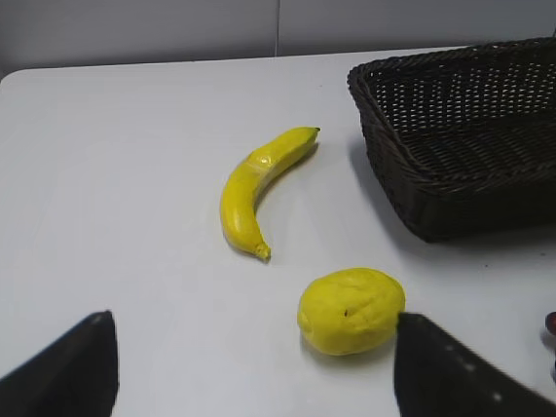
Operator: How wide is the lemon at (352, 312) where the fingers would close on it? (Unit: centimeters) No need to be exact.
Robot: 8
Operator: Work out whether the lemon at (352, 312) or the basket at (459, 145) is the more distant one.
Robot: basket
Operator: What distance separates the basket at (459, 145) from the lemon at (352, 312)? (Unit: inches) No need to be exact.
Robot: 12
